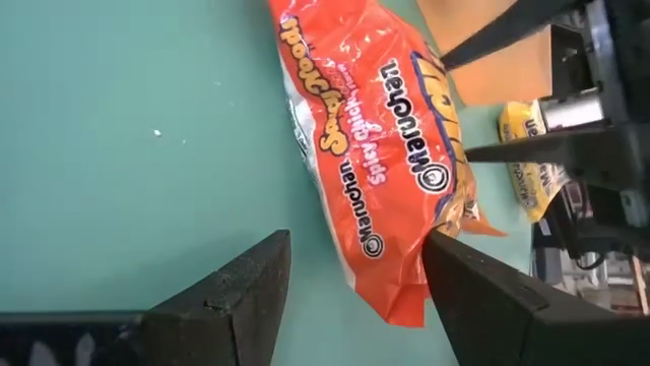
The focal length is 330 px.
Q1. Is my end effector aligned on the packet @ <378, 128> inside 1.8 centimetres? Write 1 for yes and 0 for no.
A1. 0

